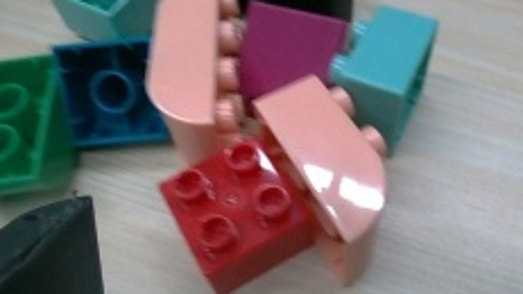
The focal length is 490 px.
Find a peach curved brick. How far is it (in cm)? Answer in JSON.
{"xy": [193, 71], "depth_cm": 14.0}
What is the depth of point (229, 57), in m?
0.156
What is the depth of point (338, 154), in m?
0.122
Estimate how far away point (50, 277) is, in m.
0.069
